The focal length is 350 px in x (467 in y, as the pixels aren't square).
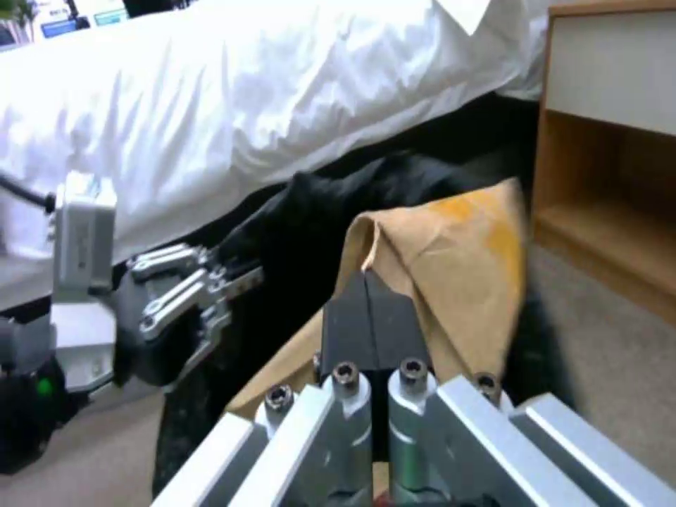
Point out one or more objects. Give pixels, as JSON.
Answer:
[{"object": "tan paper scrap", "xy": [458, 261]}]

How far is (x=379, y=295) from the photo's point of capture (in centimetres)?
13.2

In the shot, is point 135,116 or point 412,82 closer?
point 135,116

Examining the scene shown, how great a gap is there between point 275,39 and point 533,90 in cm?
60.3

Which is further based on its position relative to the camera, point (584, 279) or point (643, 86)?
point (584, 279)

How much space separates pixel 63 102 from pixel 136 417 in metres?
0.483

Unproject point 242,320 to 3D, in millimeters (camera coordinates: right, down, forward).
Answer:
(-71, 40, 260)

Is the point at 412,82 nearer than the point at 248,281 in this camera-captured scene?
No

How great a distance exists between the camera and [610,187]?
3.019ft

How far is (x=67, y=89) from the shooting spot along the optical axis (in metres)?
0.512

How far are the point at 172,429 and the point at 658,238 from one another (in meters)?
0.961

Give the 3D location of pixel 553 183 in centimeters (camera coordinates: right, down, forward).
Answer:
(55.1, -12.7, 88.0)

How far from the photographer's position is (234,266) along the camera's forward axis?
0.253 metres

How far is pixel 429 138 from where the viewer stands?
0.813 metres

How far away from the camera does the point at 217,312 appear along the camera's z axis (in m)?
0.235

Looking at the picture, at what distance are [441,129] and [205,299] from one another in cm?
71.2

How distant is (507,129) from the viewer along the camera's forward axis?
909mm

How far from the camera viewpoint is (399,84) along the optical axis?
2.222 feet
